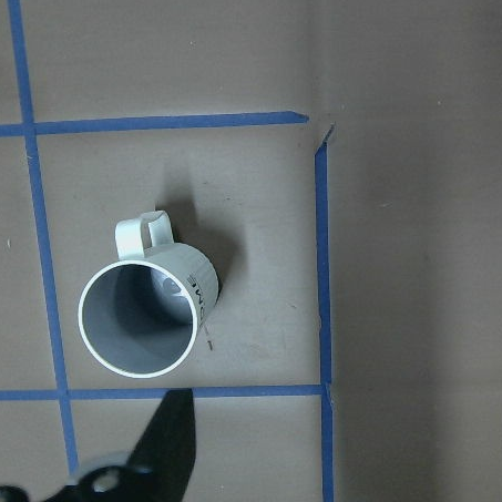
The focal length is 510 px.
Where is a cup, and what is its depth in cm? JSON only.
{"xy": [145, 305], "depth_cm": 44.9}
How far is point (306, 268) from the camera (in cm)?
44.3
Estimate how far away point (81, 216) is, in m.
0.44
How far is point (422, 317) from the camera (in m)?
0.45
